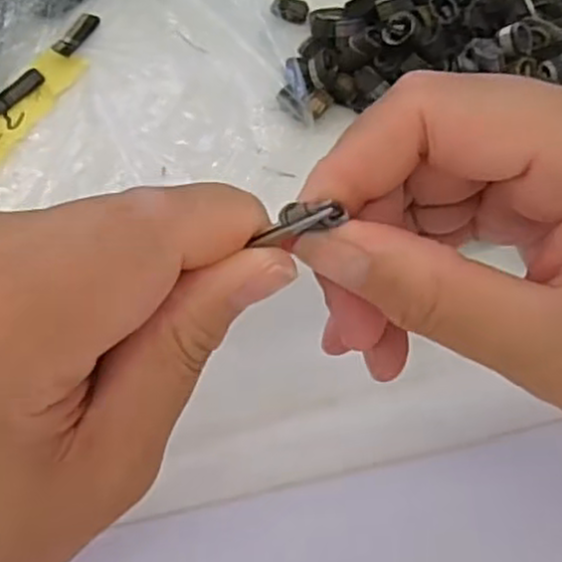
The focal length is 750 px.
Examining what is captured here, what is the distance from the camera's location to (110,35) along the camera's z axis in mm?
371

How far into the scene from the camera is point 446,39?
1.084 ft

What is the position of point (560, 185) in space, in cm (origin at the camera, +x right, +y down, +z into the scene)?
(6.4, -2.2, 17.0)

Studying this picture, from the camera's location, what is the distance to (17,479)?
16.6 cm

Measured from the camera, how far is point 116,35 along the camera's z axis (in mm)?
371

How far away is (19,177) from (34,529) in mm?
207

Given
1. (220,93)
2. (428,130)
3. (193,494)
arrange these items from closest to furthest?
1. (428,130)
2. (193,494)
3. (220,93)

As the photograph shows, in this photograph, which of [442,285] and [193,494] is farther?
[193,494]

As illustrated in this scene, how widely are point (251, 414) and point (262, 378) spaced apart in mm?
15

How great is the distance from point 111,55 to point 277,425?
0.201 m

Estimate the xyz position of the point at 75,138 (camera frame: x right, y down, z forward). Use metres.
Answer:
(-0.096, -0.066, 0.343)

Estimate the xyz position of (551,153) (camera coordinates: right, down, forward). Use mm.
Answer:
(61, -29, 166)

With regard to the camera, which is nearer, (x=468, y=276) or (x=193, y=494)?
(x=468, y=276)

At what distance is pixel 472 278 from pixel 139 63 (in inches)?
9.72

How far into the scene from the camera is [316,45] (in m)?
0.349

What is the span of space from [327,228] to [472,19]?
7.62 inches

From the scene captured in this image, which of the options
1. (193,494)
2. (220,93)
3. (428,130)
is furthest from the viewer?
(220,93)

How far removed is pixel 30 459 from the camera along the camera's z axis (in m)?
0.164

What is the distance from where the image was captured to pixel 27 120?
1.168 feet

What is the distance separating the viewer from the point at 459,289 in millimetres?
176

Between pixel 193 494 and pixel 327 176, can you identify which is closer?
pixel 327 176

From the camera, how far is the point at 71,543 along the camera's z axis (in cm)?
19.6

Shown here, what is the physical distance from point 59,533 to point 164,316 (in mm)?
60
